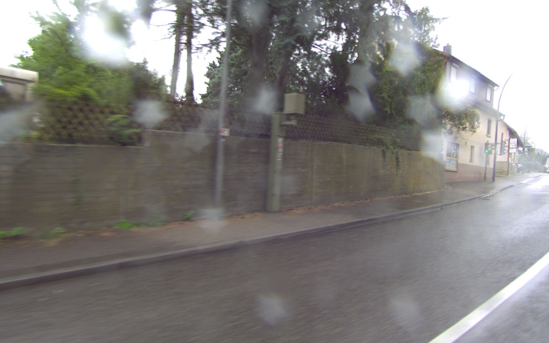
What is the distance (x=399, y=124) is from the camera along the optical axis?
17259mm

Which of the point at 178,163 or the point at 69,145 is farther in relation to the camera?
the point at 178,163

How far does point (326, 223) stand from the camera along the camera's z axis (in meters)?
8.38

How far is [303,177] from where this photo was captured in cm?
1094

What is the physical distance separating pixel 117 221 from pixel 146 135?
5.89 feet

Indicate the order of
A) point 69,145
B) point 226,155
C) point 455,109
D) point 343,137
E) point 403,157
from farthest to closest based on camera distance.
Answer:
1. point 455,109
2. point 403,157
3. point 343,137
4. point 226,155
5. point 69,145

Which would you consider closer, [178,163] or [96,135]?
[96,135]

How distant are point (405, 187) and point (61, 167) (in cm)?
1434

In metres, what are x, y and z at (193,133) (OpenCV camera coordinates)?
(-1.89, -0.85, 8.08)

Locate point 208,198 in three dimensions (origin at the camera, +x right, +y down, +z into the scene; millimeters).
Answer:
(-1596, 630, 8379)

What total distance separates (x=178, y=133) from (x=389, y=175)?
33.9ft

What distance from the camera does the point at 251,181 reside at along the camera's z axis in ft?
30.8

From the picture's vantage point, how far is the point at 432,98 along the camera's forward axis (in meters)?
18.4

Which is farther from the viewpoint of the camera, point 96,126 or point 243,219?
point 243,219

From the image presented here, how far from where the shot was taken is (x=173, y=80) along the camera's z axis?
33.9ft

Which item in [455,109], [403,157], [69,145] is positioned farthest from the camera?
[455,109]

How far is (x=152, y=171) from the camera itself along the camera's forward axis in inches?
288

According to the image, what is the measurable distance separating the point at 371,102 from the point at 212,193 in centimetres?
952

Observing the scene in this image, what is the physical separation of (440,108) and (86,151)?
736 inches

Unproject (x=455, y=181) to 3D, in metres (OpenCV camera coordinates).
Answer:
(11.51, 0.62, 23.10)

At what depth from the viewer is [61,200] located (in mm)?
6129

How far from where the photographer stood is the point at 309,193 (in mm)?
11198

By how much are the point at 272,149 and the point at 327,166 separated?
3029mm
